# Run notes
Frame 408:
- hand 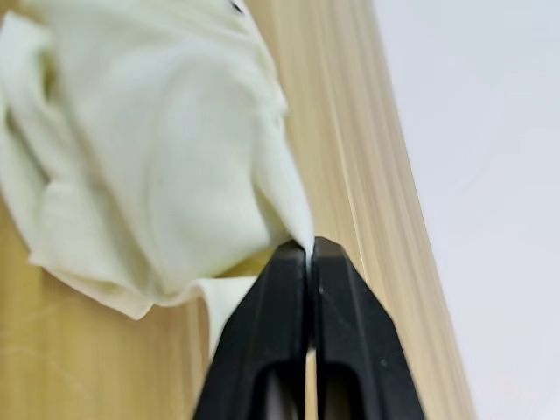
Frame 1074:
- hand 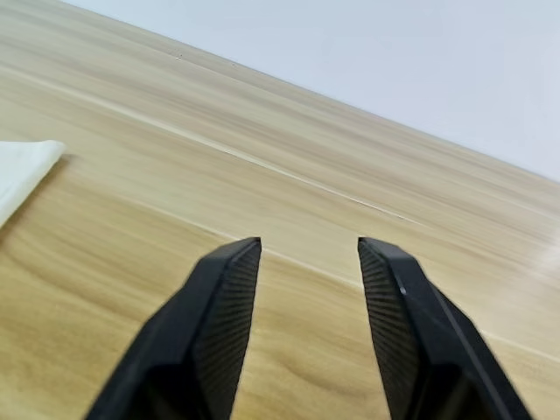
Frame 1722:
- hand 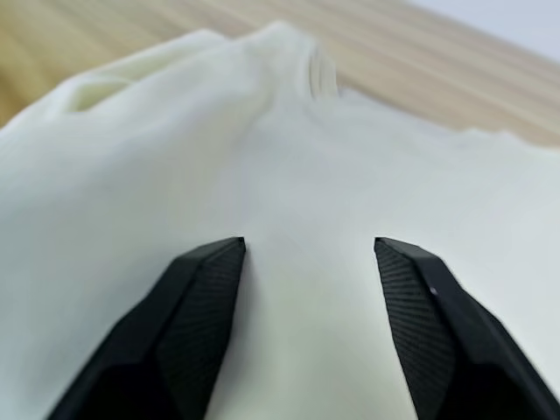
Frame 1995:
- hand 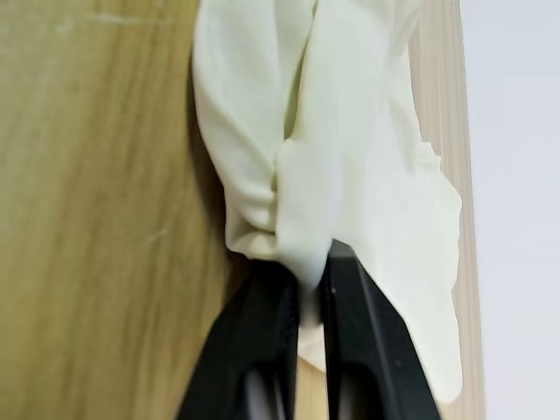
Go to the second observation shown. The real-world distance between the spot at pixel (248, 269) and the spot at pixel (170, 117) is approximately 0.273 meters.
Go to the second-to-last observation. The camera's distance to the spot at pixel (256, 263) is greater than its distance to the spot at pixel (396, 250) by 0.023 meters.
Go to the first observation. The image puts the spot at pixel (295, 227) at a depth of 0.084 meters.
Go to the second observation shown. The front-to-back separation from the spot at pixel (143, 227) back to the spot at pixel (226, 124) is 0.144 meters.
